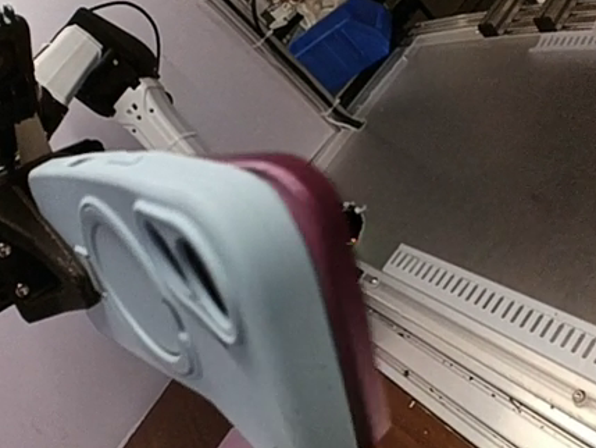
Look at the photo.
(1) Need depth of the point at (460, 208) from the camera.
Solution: 495mm
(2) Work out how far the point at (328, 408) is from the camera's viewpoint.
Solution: 77mm
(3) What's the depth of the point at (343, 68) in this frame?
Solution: 935mm
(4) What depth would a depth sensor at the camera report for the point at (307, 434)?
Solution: 77mm
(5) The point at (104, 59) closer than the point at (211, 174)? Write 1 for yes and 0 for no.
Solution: 0
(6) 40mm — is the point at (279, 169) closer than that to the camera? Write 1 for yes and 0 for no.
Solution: 0
